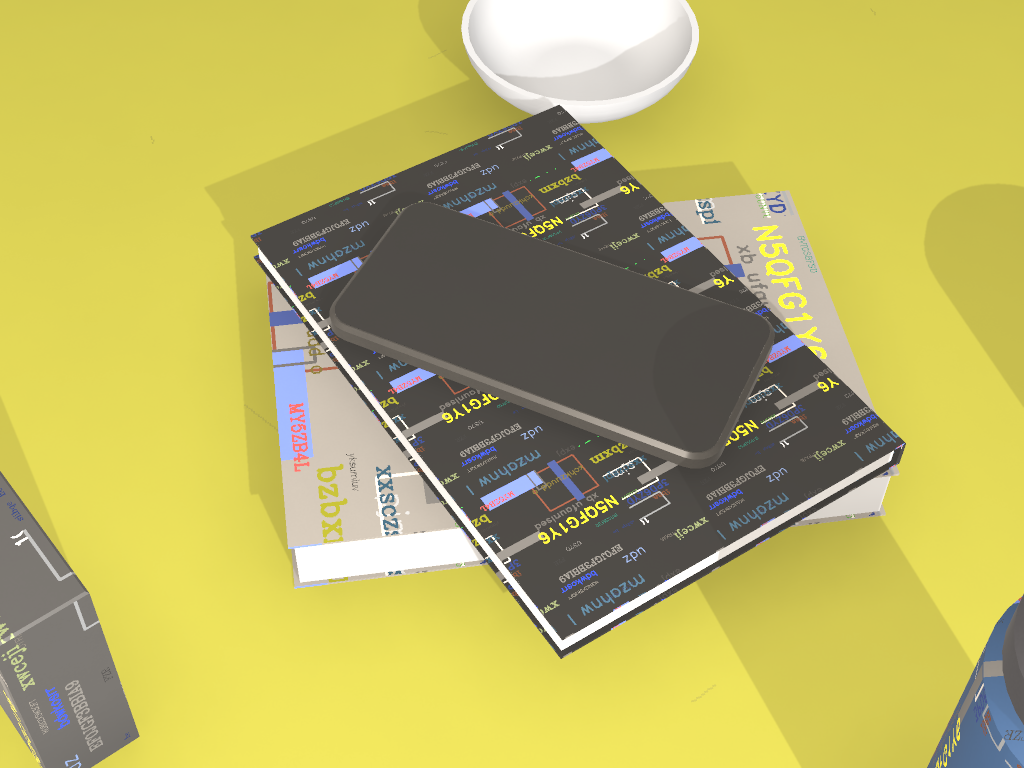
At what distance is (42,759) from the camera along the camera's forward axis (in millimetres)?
477

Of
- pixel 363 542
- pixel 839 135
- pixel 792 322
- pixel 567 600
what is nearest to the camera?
pixel 567 600

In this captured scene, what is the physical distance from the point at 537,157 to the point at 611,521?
0.177 m

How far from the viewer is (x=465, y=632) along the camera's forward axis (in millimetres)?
532

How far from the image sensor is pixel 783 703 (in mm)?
517

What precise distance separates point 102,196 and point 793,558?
1.063ft

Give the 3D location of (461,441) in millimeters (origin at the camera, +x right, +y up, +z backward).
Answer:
(-17, -20, -536)

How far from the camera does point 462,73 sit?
2.360ft

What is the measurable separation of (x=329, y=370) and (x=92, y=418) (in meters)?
0.093

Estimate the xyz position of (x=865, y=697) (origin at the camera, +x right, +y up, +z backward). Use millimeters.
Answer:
(116, -103, -519)

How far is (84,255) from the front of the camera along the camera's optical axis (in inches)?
25.26

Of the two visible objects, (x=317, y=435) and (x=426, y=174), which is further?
(x=426, y=174)

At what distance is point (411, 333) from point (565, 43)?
0.229 metres

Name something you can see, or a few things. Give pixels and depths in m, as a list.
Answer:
- phone (557,332): 0.558 m

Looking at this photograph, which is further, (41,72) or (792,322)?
(41,72)

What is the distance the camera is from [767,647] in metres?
0.530

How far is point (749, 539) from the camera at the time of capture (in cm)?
52.4

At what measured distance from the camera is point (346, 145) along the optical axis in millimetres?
687
